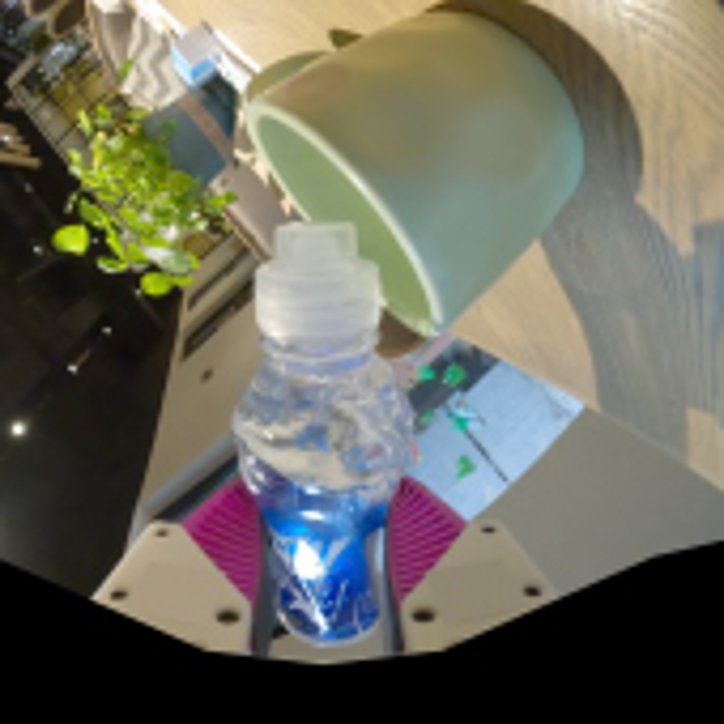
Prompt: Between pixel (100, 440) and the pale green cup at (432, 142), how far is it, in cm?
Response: 373.2 centimetres

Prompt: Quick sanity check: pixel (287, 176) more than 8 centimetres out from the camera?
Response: Yes

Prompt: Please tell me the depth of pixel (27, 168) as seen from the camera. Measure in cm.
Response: 342.2 centimetres

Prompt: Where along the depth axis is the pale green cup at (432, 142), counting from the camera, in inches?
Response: 2.9 inches

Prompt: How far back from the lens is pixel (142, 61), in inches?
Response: 31.2 inches

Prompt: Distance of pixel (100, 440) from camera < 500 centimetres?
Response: Yes

